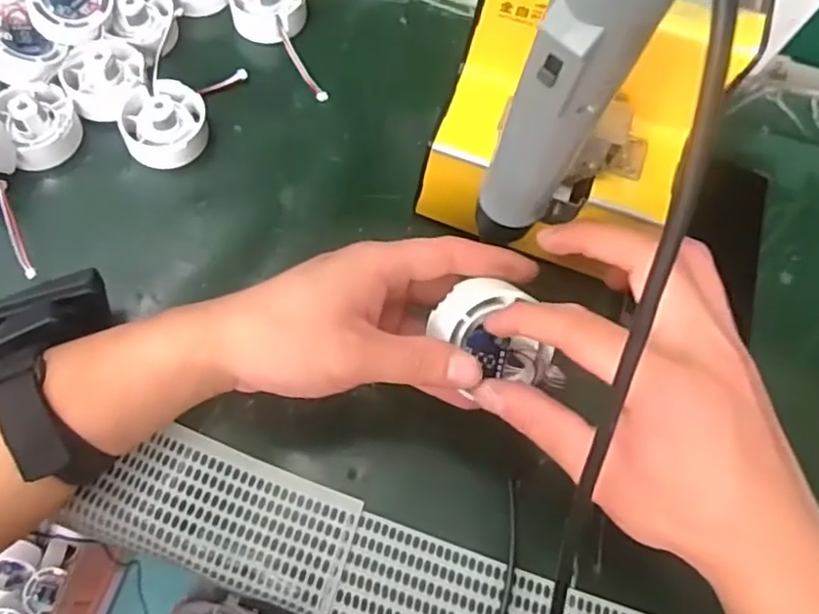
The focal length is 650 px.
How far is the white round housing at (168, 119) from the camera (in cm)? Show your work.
Endpoints: (164, 78), (164, 171)
Real size ≈ 6.1 cm
Size in the image = 171 - 78 = 93 px
Depth = focal length · real size / size in the image = 650 · 6.1 / 93 = 42.6 cm
